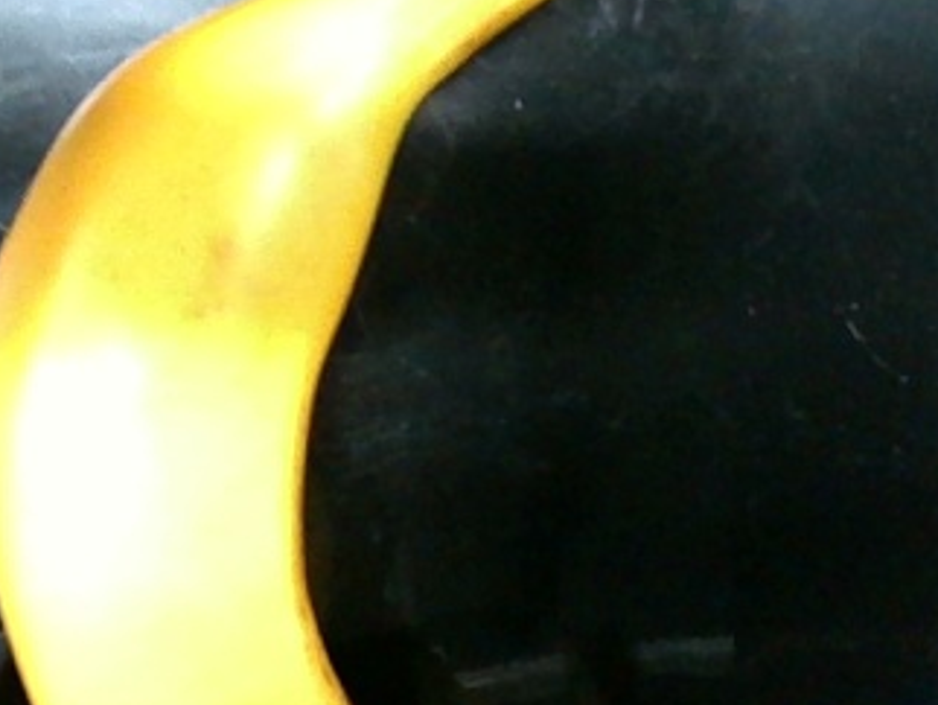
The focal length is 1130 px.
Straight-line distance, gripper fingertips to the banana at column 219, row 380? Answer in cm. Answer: 6.5
